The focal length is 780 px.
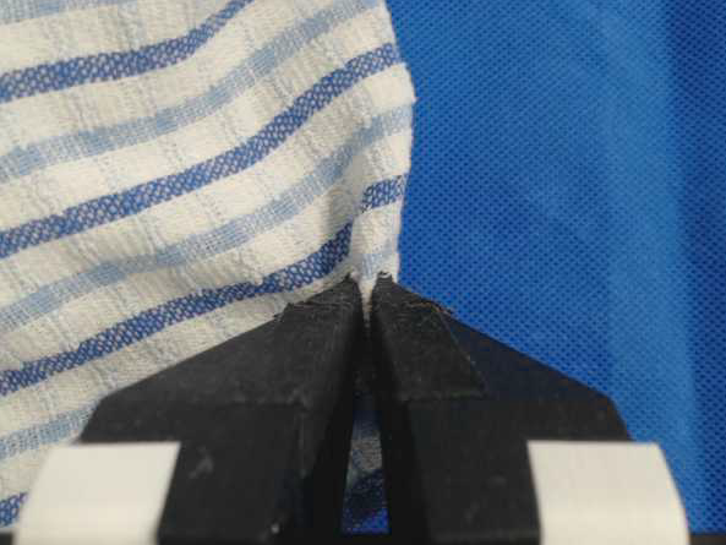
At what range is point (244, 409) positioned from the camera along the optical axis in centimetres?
9.2

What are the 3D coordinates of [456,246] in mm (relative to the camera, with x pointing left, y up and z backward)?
(-22, 6, -182)

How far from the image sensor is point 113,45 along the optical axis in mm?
164

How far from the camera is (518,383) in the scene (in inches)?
3.87

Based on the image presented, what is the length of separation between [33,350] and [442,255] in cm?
9.1

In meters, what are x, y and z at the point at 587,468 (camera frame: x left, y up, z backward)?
(-0.022, -0.019, -0.077)

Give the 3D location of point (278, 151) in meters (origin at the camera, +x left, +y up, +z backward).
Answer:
(0.018, 0.026, -0.166)

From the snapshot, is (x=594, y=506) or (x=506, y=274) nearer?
(x=594, y=506)

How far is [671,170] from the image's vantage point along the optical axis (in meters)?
0.185

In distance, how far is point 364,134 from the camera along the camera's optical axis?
0.156m

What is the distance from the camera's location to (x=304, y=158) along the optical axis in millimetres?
164

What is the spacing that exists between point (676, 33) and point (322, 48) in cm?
8.9

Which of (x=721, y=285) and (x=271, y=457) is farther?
(x=721, y=285)

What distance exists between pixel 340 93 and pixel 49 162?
62mm

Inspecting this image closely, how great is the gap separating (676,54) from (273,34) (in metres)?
0.098

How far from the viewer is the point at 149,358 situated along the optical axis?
16.5cm

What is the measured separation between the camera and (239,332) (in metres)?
0.167

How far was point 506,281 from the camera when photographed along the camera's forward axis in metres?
0.181

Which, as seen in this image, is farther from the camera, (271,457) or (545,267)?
(545,267)

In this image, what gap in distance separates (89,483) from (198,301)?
0.090 metres

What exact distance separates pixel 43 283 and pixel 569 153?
121 mm
